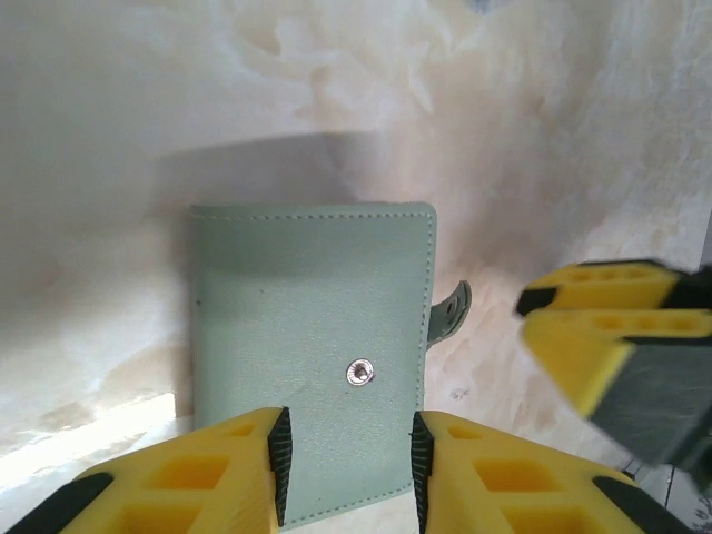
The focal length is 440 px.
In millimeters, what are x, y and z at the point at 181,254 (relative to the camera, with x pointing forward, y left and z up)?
(124, 47, 5)

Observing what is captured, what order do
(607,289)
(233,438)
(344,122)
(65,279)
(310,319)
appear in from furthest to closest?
(607,289) > (344,122) > (310,319) > (65,279) > (233,438)

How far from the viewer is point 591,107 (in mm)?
256

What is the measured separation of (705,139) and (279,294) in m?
0.48

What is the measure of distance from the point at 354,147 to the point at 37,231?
9.8 centimetres

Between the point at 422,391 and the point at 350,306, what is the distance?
0.05m

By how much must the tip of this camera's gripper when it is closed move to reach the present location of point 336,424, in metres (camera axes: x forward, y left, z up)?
(0.047, 0.005, -0.015)

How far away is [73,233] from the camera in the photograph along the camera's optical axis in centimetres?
10.6

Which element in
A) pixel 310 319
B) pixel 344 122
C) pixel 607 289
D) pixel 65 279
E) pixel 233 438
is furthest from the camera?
pixel 607 289

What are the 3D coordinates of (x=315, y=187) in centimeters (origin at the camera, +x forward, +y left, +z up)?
(14.7, 1.1, 2.8)

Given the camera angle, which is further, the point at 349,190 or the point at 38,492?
the point at 349,190

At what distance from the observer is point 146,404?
0.13 metres

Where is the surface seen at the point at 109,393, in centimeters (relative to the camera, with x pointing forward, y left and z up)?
(11.9, 6.6, -3.4)

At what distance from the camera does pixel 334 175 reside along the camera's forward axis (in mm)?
151

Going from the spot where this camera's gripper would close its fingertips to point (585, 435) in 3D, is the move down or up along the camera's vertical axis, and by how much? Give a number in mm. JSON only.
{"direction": "down", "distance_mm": 106}

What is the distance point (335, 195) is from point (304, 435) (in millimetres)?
80

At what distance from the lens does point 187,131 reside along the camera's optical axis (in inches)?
4.63

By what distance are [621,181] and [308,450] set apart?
0.29 meters

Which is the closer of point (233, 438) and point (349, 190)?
point (233, 438)

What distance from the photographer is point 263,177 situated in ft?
0.44

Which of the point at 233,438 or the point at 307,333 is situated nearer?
the point at 233,438

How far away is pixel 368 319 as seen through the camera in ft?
0.45

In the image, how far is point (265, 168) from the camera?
0.13 m

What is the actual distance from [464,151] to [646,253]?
0.901 ft

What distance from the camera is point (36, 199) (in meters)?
0.10

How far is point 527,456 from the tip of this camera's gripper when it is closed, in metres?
0.04

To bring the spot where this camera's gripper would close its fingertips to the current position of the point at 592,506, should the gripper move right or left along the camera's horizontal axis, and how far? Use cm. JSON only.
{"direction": "right", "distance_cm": 3.1}
